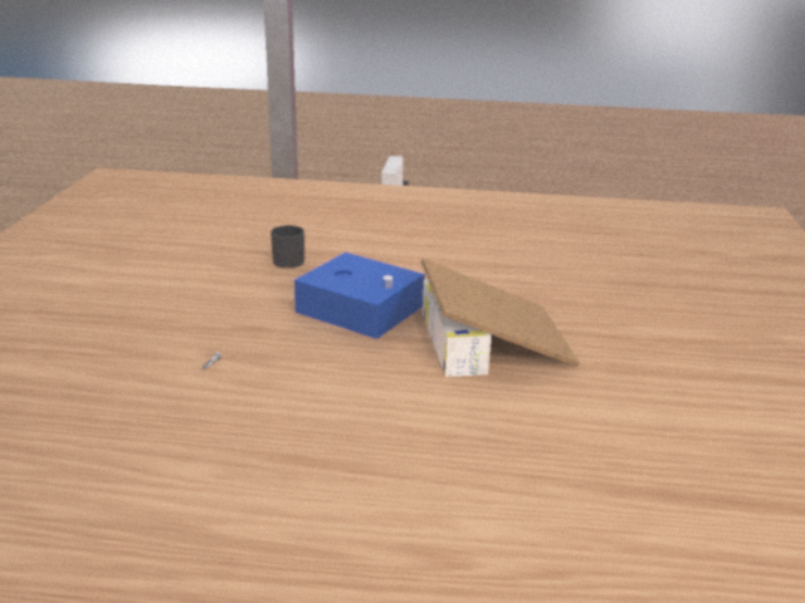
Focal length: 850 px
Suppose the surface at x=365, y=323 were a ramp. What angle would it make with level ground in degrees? 90 degrees.
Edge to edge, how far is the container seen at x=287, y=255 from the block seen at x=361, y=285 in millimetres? 62 mm.
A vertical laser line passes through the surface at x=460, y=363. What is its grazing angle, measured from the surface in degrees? 0 degrees.
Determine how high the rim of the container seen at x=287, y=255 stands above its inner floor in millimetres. 32 mm.
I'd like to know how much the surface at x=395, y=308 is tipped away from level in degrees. 90 degrees.
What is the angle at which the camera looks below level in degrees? 26 degrees.
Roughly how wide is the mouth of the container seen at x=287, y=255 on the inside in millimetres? 32 mm.
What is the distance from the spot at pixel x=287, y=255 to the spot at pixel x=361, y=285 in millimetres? 138 mm.
